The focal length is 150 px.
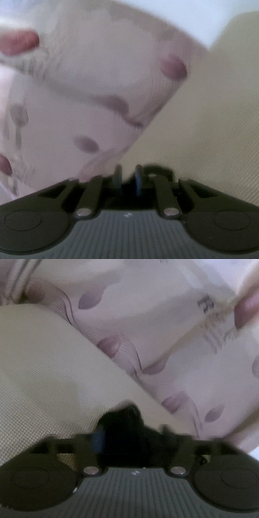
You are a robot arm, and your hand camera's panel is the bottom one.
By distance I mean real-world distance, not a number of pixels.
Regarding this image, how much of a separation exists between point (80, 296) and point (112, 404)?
0.312m

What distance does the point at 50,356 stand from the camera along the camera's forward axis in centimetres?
24.0

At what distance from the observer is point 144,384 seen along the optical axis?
1.385 feet

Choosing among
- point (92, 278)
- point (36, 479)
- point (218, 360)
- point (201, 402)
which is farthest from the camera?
point (201, 402)

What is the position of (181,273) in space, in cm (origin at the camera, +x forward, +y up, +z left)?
(28.1, 29.8, -12.9)

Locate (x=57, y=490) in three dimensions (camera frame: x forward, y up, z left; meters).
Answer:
(0.043, -0.040, 0.029)

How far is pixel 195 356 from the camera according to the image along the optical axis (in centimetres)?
35.6

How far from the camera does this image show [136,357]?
0.400 metres

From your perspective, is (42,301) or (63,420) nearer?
(63,420)

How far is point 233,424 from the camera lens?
1.503 ft

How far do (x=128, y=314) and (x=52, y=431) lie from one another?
32.7 cm

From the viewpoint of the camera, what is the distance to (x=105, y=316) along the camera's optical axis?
0.366 m

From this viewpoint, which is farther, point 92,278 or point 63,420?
point 92,278

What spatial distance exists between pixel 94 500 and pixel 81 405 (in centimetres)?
19.2

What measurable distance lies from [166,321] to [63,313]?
0.963 feet

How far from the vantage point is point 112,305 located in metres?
0.349

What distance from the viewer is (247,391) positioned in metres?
0.390

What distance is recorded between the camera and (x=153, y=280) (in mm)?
303

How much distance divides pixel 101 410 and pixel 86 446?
17.0 centimetres

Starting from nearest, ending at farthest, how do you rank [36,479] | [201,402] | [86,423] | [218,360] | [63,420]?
[36,479] → [63,420] → [86,423] → [218,360] → [201,402]

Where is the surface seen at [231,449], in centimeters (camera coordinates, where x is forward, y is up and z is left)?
(7.1, -3.8, -6.4)

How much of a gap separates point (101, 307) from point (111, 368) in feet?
0.572
